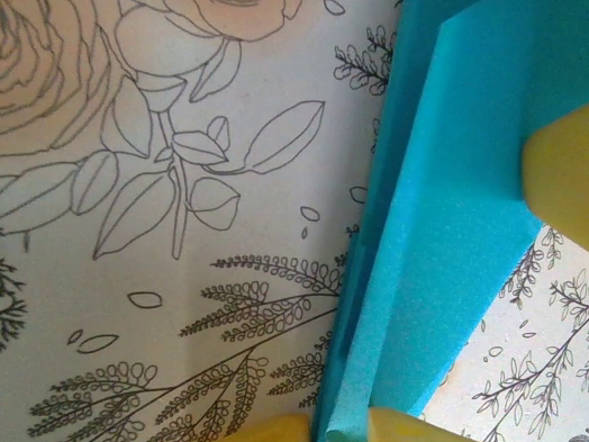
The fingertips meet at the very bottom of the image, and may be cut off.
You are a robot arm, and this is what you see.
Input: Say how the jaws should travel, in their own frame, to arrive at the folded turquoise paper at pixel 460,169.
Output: 25 millimetres to the right / 51 millimetres up / 20 millimetres forward
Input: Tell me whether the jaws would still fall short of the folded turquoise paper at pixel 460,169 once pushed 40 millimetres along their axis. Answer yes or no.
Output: No
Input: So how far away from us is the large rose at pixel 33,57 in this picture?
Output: About 64 millimetres
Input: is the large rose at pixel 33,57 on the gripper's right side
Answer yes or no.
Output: No
